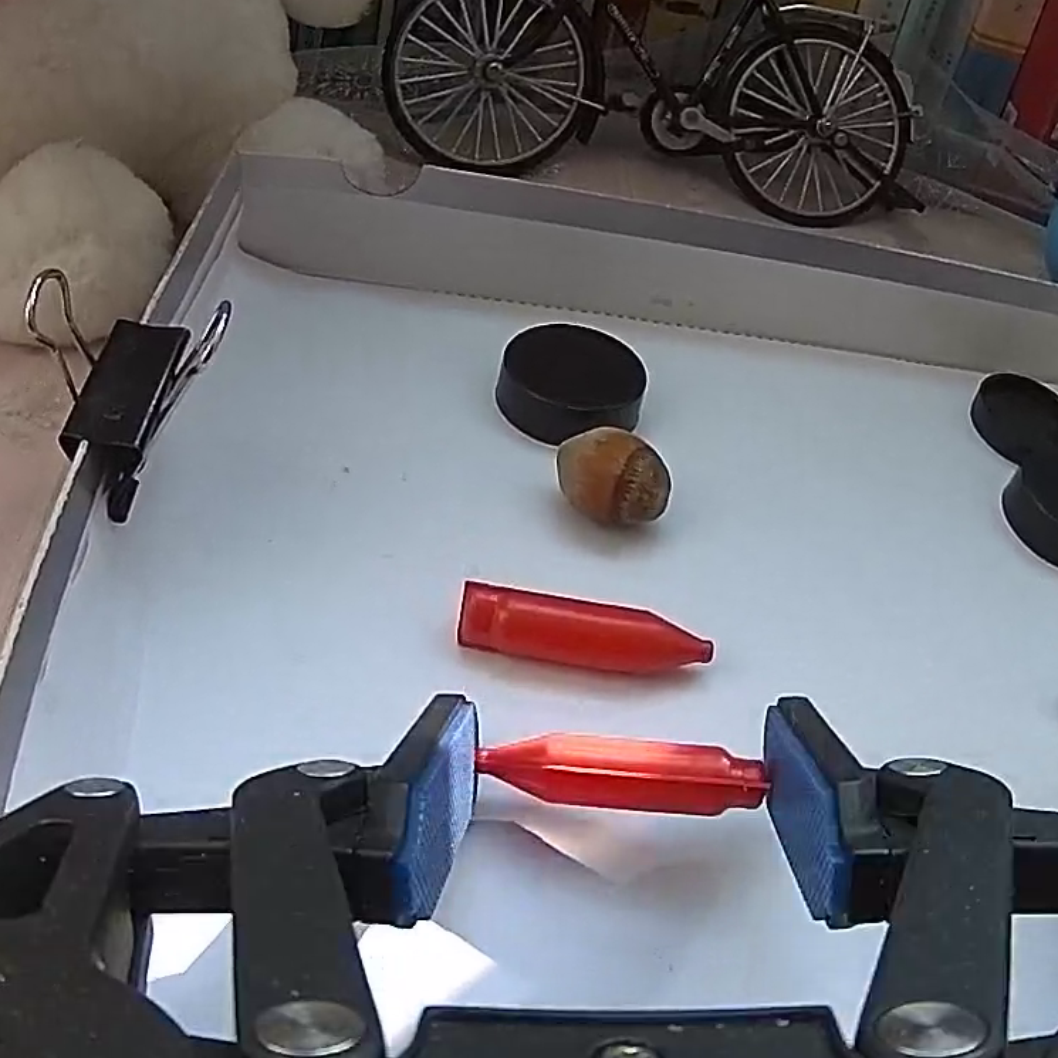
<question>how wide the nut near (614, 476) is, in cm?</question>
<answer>2.2 centimetres</answer>
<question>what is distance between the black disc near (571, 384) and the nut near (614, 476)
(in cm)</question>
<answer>3.4 centimetres</answer>
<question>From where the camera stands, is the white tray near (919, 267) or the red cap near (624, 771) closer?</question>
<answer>the red cap</answer>
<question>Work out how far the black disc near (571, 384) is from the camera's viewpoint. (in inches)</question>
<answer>9.2 inches</answer>
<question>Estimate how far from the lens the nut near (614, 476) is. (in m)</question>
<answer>0.210 metres</answer>
